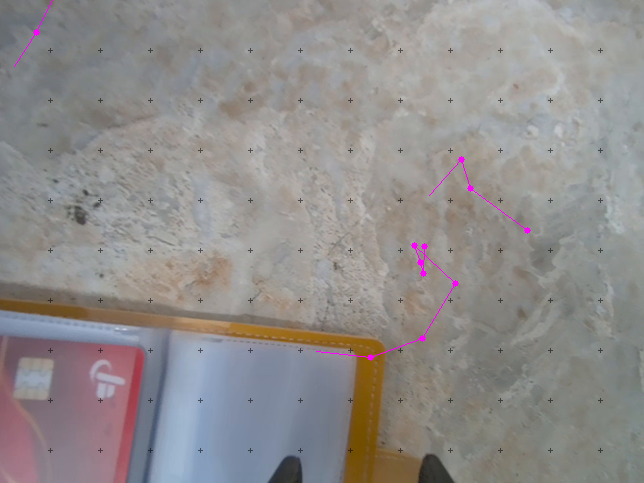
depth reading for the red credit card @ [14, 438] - 9.6cm
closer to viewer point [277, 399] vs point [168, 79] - Point [277, 399]
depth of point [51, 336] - 10.5cm
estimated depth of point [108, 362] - 10.4cm
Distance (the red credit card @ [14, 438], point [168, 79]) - 11.7cm
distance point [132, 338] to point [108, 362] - 1.0cm
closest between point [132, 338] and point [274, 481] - Point [274, 481]
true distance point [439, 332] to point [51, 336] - 13.4cm
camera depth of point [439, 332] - 13.6cm
